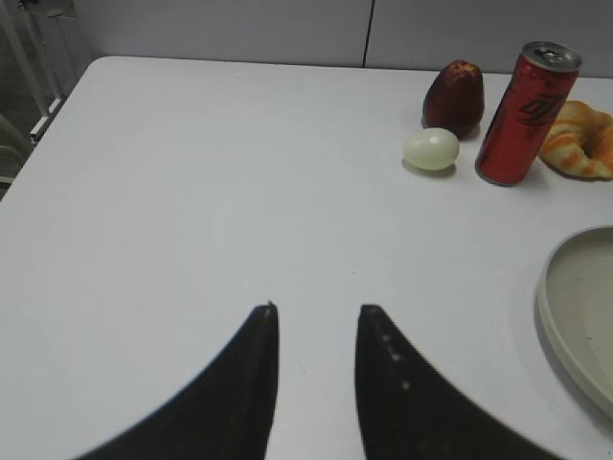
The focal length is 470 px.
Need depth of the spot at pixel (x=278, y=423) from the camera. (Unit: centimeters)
It's 31 cm away.
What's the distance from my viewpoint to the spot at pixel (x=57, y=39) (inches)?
Roughly 26 in.
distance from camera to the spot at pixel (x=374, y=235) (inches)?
17 in, roughly.
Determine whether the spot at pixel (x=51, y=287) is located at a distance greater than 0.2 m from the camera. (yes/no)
yes
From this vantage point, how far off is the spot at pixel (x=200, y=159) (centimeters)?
Its depth is about 51 cm.
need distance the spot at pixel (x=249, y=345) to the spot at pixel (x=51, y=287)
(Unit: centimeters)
Approximately 36 cm.
